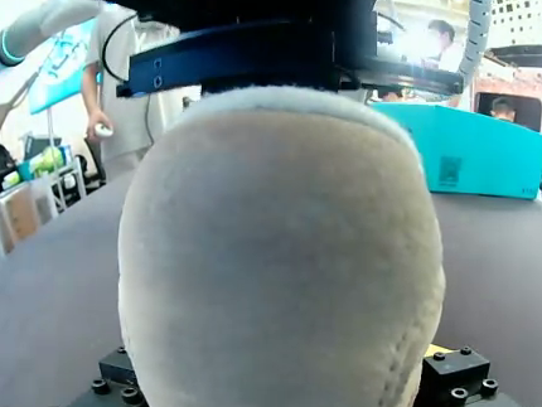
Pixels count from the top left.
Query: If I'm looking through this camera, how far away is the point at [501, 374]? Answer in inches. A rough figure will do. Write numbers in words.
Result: Three inches.
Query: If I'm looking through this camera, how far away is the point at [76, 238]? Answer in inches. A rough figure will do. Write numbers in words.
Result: Eleven inches.
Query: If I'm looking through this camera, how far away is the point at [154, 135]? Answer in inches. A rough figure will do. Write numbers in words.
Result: Thirty-six inches.
